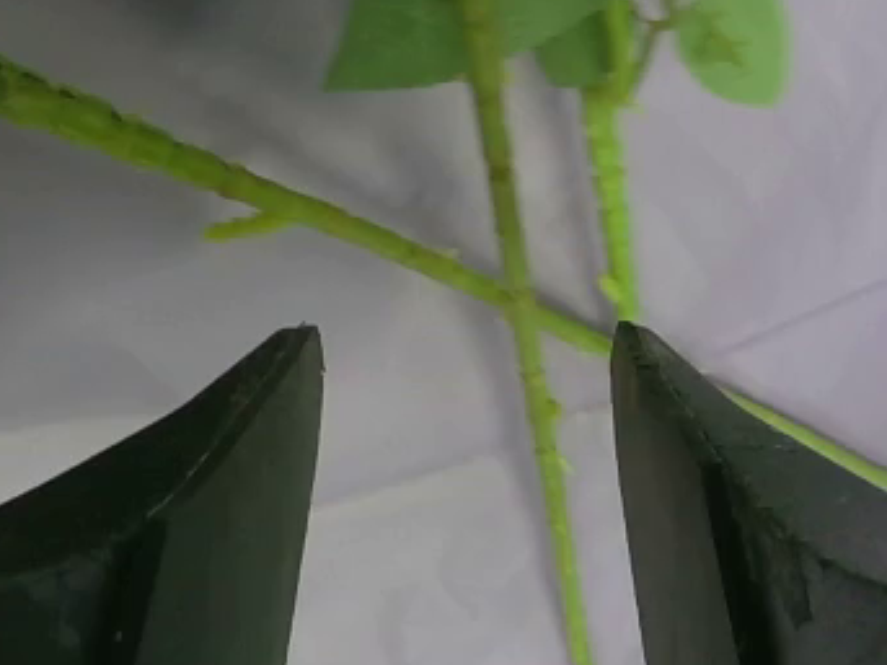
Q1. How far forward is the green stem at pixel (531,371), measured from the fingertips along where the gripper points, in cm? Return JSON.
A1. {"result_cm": 3.9}

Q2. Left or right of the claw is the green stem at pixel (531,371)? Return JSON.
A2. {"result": "right"}

